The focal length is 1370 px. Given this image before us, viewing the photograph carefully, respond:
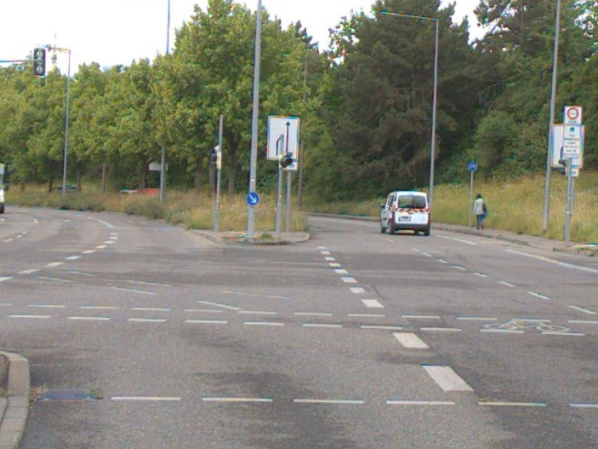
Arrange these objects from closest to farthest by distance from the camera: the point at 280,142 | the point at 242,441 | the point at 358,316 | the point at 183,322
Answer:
the point at 242,441, the point at 183,322, the point at 358,316, the point at 280,142

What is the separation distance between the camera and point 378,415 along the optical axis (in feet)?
31.5

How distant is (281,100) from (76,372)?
51014 millimetres

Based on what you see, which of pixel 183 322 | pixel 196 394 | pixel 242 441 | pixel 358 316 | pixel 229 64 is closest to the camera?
pixel 242 441

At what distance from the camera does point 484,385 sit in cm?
1097

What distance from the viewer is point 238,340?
14019 mm

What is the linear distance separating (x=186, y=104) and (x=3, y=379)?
51.0 metres

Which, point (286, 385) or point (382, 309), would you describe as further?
point (382, 309)

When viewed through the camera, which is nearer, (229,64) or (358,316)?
(358,316)

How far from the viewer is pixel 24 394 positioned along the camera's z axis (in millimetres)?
10119

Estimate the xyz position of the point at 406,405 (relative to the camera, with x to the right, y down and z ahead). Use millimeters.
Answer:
(774, 1245, 9923)

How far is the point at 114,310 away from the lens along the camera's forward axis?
17748mm

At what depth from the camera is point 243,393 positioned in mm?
10443

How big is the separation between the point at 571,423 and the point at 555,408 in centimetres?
58

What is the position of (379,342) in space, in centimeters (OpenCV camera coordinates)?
(83, 115, 1408)

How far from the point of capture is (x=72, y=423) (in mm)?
9144

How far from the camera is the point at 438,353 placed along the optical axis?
13.3m

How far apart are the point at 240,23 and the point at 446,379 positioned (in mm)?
51442

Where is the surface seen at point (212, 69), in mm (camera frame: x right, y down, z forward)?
(-3970, -6758, 62734)

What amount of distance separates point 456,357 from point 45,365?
390cm

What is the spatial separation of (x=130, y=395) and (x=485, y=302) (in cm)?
1113

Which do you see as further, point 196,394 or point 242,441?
point 196,394

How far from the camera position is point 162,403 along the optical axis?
9.86 m
